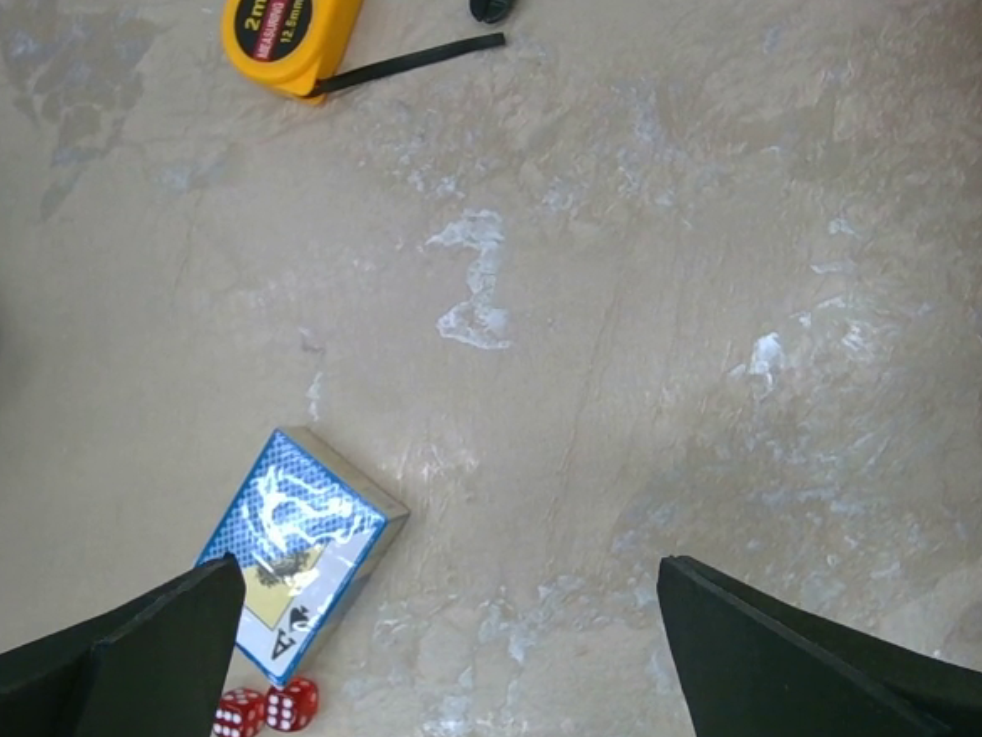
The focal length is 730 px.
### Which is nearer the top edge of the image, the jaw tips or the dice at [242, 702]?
The jaw tips

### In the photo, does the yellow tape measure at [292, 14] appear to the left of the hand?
Yes

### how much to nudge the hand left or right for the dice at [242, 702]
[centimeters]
Left: 9.5 cm

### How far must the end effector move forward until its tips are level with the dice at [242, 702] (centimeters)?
6.4 cm

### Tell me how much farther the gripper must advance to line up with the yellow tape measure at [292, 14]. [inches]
10.1 in

